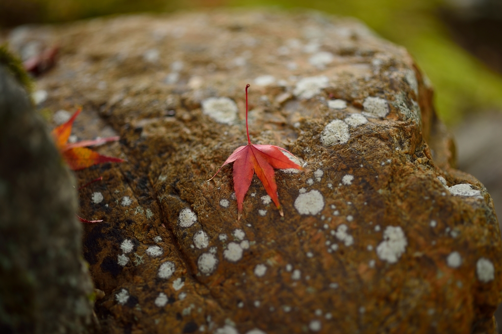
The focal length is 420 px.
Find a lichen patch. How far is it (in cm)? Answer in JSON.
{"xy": [220, 109], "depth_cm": 26.9}
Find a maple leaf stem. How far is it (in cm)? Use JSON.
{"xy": [246, 117], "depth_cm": 22.5}
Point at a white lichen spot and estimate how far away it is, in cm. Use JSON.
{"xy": [310, 86], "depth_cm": 27.3}
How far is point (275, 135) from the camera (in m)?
0.251
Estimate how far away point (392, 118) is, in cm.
24.1
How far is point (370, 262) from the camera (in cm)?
20.0
